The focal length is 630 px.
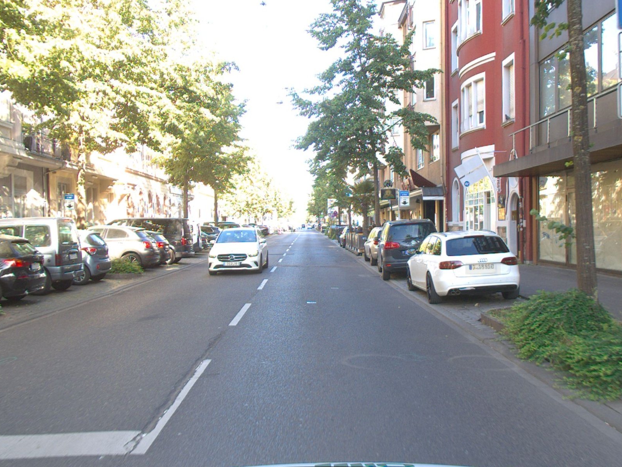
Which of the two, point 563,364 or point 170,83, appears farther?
point 170,83

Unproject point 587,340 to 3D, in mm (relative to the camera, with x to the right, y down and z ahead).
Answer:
(2828, 1042, 6337)

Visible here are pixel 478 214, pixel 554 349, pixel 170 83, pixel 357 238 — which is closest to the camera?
pixel 554 349

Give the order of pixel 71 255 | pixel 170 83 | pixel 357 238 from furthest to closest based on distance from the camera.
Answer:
1. pixel 357 238
2. pixel 170 83
3. pixel 71 255

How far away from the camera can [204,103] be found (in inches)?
876

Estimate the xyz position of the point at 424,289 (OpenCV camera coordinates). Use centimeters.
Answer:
(275, 128, 1512)

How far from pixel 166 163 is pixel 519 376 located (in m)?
38.8

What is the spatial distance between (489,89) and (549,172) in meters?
6.49

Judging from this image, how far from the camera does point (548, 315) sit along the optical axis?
752 cm

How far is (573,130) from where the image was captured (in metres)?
7.83

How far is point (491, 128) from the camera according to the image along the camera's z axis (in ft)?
80.8

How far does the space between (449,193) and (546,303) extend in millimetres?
25230

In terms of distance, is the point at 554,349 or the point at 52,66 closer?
the point at 554,349

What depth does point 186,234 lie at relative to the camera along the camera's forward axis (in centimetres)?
2757

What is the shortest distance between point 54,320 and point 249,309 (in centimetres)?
347

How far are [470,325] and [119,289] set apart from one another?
10.5m

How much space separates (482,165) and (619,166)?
883 cm

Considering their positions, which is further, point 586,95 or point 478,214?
point 478,214

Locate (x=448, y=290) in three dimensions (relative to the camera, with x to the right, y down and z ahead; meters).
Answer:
(2.70, 1.07, 12.27)

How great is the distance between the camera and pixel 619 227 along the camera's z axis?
15013 mm

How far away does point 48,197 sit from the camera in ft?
99.8

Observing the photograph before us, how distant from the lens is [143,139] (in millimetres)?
23189

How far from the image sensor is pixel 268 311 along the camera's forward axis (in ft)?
38.1
